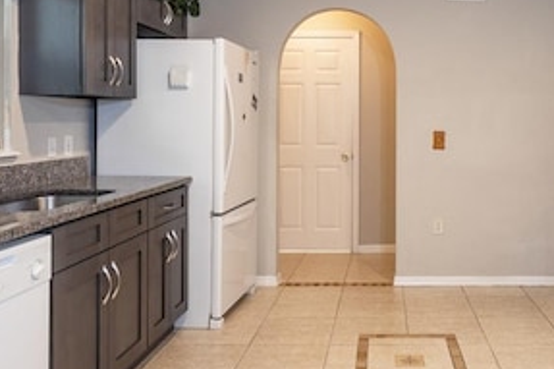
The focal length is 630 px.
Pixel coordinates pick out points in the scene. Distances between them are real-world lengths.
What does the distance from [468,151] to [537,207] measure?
69 centimetres

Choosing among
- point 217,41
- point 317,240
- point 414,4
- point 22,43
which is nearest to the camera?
point 22,43

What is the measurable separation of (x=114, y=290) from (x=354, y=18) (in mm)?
3842

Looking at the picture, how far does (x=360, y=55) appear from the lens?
19.6 feet

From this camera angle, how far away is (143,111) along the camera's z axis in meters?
4.03

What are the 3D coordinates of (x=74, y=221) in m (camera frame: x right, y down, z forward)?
(-0.74, 0.13, 2.61)

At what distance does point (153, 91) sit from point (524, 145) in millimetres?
2692

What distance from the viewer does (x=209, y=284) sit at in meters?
4.03

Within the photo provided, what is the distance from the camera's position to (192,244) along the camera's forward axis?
13.2ft

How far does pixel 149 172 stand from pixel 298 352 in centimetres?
141

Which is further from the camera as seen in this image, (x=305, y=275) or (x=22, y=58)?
(x=305, y=275)

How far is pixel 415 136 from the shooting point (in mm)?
4728

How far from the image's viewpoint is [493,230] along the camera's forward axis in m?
4.70

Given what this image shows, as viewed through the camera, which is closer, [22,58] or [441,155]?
[22,58]

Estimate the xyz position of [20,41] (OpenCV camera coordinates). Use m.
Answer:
(-1.23, -0.71, 3.33)

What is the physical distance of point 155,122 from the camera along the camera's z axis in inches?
159

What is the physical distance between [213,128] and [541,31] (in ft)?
8.45

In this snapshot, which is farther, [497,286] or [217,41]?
[497,286]

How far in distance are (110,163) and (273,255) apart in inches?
57.1

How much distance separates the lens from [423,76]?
15.3ft

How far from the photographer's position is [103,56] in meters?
3.47

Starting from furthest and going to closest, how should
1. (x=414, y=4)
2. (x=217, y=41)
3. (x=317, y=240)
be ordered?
(x=317, y=240) → (x=414, y=4) → (x=217, y=41)

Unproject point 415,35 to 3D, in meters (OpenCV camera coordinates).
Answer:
(1.05, -1.13, 4.64)
